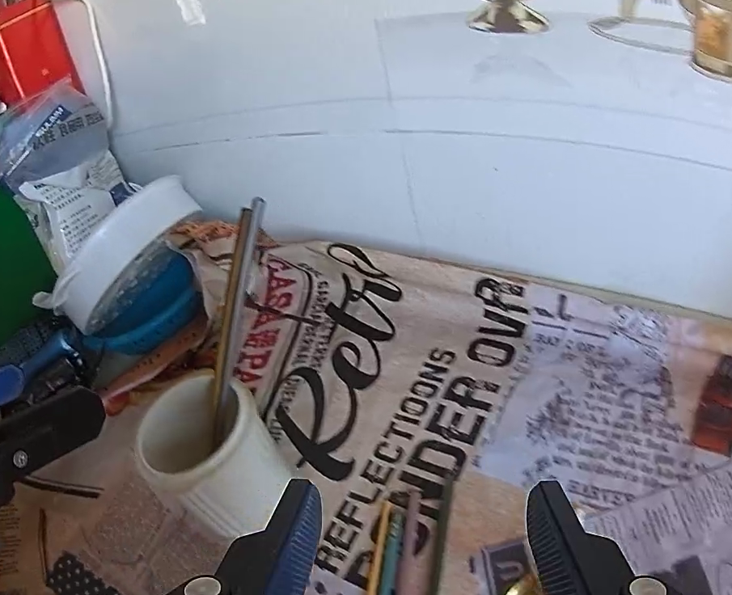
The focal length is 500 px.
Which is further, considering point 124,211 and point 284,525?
point 124,211

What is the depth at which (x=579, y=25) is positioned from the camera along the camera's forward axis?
258 millimetres

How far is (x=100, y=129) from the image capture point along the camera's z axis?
49.4 centimetres

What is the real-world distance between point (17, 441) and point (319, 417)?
0.971 feet

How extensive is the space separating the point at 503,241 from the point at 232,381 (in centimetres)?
23.9

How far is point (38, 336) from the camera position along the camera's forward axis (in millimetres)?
492

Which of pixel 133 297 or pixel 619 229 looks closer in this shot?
pixel 619 229

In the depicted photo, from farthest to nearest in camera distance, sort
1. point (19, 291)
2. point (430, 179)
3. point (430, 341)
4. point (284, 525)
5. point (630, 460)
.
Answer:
1. point (19, 291)
2. point (430, 341)
3. point (430, 179)
4. point (630, 460)
5. point (284, 525)

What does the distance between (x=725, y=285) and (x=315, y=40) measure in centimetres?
36.7

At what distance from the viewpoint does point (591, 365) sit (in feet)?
1.221

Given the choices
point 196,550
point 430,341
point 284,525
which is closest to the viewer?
point 284,525

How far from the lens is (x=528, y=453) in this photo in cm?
32.7

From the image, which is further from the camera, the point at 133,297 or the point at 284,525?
the point at 133,297

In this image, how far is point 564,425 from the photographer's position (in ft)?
1.102

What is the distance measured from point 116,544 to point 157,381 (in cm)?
18.1

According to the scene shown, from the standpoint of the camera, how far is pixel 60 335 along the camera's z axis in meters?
0.452

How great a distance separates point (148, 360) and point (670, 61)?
50.9 cm

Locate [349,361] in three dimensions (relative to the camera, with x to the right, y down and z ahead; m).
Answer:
(-0.015, 0.057, 0.440)

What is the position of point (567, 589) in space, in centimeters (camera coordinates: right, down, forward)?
(3.5, 5.1, 7.2)

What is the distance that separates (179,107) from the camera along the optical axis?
479mm

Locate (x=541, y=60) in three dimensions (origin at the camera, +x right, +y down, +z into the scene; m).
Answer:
(0.109, -0.160, 0.288)

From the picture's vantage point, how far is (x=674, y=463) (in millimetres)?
288

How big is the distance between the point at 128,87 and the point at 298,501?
0.554 meters
